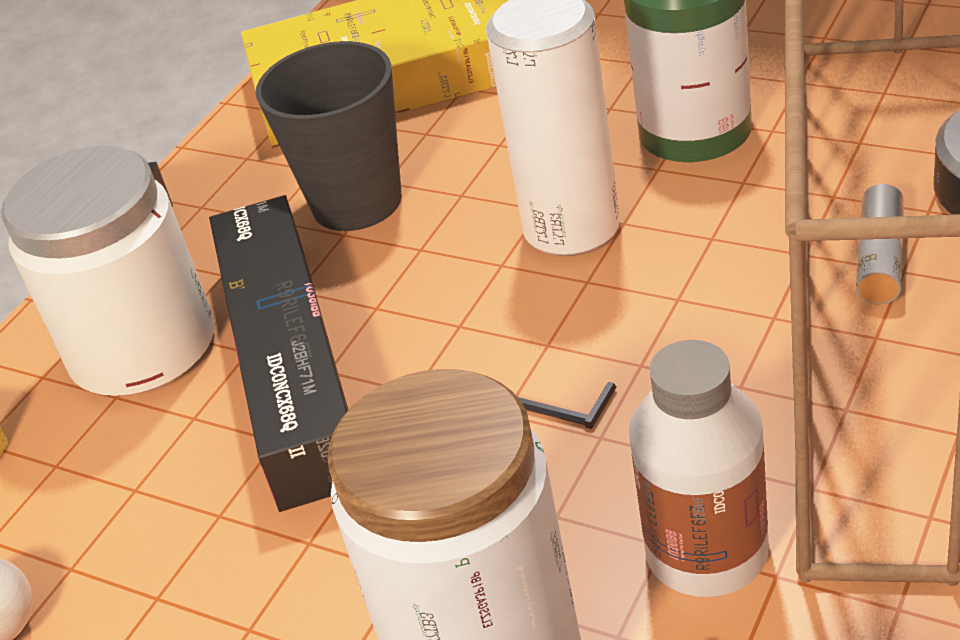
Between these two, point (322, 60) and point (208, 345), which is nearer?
point (208, 345)

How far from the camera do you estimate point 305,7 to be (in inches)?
96.37

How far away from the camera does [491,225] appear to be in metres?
0.813

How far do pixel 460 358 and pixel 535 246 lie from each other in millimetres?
85

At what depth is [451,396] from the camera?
1.651 feet

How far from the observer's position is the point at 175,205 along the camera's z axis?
878mm

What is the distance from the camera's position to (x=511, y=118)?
0.731 meters

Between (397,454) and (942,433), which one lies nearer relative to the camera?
(397,454)

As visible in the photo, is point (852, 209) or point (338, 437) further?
point (852, 209)

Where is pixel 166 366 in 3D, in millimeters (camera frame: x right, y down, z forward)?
(-159, 24, 745)

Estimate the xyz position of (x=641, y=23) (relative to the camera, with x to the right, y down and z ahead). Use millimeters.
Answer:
(86, -158, 781)

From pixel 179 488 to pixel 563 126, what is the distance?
25.6cm

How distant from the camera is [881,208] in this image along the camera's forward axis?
737 millimetres

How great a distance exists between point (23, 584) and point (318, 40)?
42.2cm

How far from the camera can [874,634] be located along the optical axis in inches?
22.74

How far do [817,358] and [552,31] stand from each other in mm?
200

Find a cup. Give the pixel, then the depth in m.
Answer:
(340, 142), 0.781 m

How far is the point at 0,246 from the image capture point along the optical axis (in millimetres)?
2071
